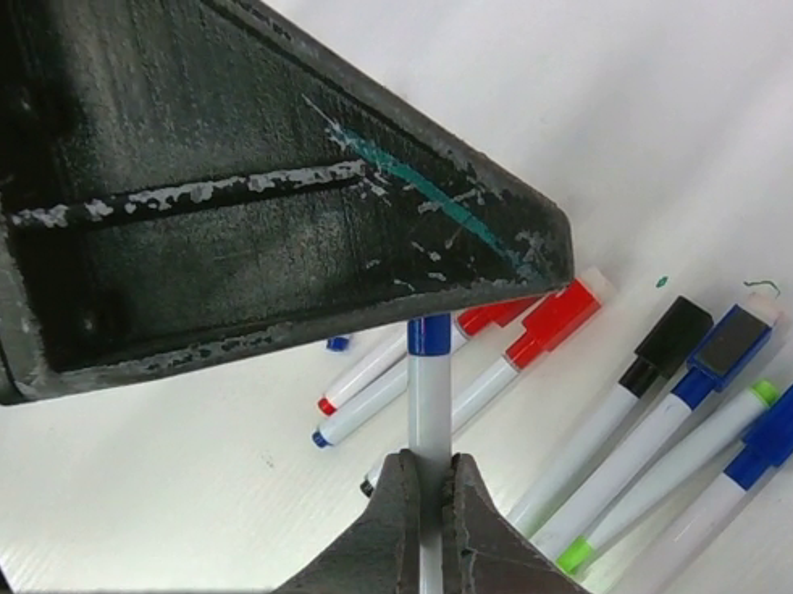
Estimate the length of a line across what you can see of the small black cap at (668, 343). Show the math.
Real size ≈ 3.3 cm
Endpoints: (629, 392), (699, 307)
Size in pixels = √((699 − 629)² + (392 − 307)²) = 110 px
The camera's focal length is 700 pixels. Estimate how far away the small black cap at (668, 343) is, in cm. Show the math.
Depth = focal length × real size / size in pixels = 700 × 3.3 / 110 = 21.0 cm
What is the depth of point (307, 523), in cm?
26.9
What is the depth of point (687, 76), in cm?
24.3
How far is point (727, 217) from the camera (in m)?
0.227
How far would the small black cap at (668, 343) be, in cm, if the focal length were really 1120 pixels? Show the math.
Depth = focal length × real size / size in pixels = 1120 × 3.3 / 110 = 33.6 cm
